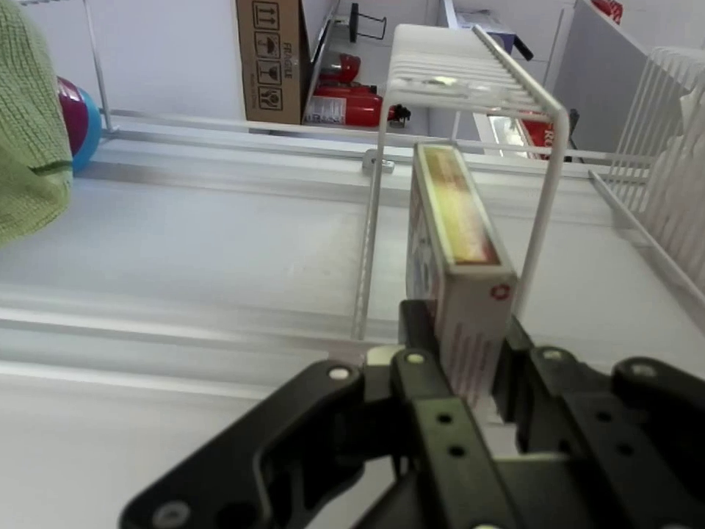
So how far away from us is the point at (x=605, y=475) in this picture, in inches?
roughly 3.2 in
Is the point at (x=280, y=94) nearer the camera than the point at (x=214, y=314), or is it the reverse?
the point at (x=214, y=314)
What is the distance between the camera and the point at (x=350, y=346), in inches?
roughly 10.4 in
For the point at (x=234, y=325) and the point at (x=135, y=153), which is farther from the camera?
the point at (x=135, y=153)
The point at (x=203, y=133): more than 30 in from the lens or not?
no
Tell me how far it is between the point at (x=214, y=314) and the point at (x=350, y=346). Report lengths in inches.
roughly 3.0 in
